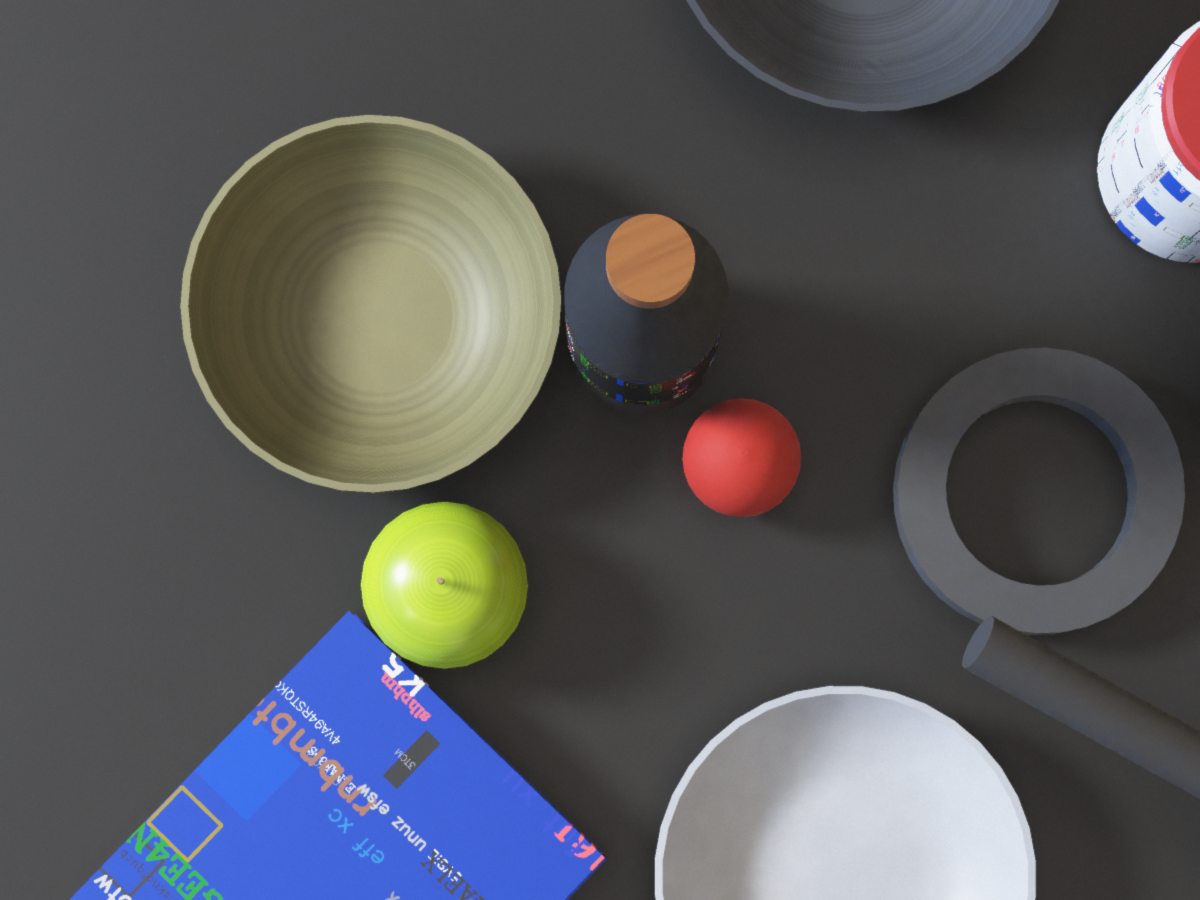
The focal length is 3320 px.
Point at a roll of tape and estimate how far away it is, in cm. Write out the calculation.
Pixel: (1133, 446)
Edges: (933, 591), (1144, 394)
Size in pixels = √((1144 − 933)² + (591 − 394)²) = 289 px
Actual size ≈ 11.5 cm
Distance from the camera = focal length × actual size / size in pixels = 3320 × 11.5 / 289 = 132.1 cm
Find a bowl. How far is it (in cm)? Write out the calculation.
Pixel: (370, 303)
Edges: (240, 440), (501, 166)
Size in pixels = √((501 − 240)² + (440 − 166)²) = 378 px
Actual size ≈ 14.9 cm
Distance from the camera = focal length × actual size / size in pixels = 3320 × 14.9 / 378 = 130.9 cm
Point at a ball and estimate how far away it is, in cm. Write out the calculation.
Pixel: (741, 457)
Edges: (700, 499), (783, 416)
Size in pixels = √((783 − 700)² + (499 − 416)²) = 117 px
Actual size ≈ 4.6 cm
Distance from the camera = focal length × actual size / size in pixels = 3320 × 4.6 / 117 = 130.5 cm
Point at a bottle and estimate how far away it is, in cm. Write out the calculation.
Pixel: (644, 312)
Edges: (565, 314), (725, 314)
Size in pixels = 725 − 565 = 160 px
Actual size ≈ 5.8 cm
Distance from the camera = focal length × actual size / size in pixels = 3320 × 5.8 / 160 = 120.3 cm
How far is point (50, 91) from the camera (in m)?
1.355
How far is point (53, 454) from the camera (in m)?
1.342
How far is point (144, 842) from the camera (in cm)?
129.4
